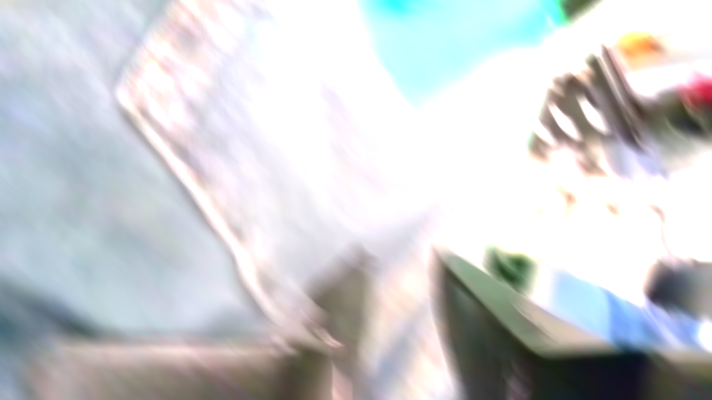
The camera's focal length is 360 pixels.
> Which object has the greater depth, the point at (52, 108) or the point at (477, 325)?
The point at (52, 108)
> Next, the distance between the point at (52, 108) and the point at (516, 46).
441 millimeters
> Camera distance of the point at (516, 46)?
414 millimeters
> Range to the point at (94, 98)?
107 millimeters
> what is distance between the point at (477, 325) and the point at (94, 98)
123 millimeters
